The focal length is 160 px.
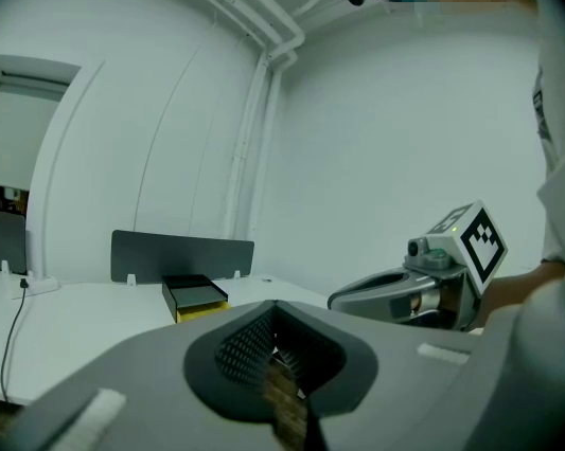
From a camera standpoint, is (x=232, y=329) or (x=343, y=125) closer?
(x=232, y=329)

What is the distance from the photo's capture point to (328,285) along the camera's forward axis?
97.9cm

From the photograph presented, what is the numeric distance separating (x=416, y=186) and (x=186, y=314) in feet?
4.091

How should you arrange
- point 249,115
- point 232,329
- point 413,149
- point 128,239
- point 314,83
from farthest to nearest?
point 314,83
point 249,115
point 413,149
point 128,239
point 232,329

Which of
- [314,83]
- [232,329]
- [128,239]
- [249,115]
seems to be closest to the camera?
[232,329]

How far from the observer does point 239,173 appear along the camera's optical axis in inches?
38.54

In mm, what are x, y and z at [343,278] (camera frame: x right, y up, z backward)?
(378, -329, -930)

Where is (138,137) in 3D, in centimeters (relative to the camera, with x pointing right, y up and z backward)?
(-73.7, 45.7, -57.7)

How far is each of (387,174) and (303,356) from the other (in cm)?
107.0

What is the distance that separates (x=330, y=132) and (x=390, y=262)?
994 millimetres

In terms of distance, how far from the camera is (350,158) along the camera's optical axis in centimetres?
100.1

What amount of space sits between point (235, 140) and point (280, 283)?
1.057 meters

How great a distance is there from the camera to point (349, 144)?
1011mm

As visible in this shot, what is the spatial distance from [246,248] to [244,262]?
0.093 meters

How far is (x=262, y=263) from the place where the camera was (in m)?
1.270

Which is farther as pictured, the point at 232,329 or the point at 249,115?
the point at 249,115

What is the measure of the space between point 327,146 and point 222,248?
1026 mm

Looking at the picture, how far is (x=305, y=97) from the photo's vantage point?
1290 millimetres

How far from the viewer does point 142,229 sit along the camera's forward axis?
0.655 metres

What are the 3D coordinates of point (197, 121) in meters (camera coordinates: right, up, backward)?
(-0.520, 0.651, -0.808)

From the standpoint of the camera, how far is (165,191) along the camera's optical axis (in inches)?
28.83

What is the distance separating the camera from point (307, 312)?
8.6cm
